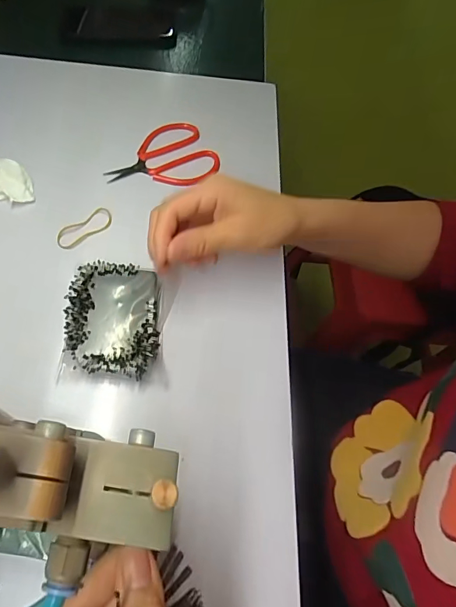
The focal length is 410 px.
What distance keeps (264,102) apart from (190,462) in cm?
42.5

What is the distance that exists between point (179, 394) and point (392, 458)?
0.656ft

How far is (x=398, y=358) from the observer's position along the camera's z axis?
858 millimetres

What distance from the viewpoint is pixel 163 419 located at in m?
0.309

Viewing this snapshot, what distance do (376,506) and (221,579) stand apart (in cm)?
14.7

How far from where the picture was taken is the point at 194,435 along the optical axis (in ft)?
1.016

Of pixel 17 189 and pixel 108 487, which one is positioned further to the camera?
pixel 17 189

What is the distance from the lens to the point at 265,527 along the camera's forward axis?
0.298 metres

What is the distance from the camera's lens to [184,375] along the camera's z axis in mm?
323

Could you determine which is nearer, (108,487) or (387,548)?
(108,487)

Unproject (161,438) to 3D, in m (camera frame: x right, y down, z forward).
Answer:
(-0.052, 0.093, 0.305)

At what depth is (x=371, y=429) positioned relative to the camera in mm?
434

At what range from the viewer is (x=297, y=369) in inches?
24.81

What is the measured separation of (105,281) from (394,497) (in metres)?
0.273

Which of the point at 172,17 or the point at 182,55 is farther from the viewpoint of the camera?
the point at 172,17

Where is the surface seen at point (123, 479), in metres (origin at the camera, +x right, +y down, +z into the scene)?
(-0.038, 0.060, 0.149)

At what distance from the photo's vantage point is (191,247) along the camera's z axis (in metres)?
0.296

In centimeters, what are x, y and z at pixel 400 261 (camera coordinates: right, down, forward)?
(14.9, -4.2, 40.2)

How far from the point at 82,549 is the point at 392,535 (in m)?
0.249

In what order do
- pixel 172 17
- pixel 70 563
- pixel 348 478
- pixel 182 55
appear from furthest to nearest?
pixel 172 17, pixel 182 55, pixel 348 478, pixel 70 563

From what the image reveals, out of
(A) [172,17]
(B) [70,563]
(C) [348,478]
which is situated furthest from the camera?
(A) [172,17]

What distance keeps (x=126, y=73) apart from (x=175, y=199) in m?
0.281

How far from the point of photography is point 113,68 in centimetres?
46.2
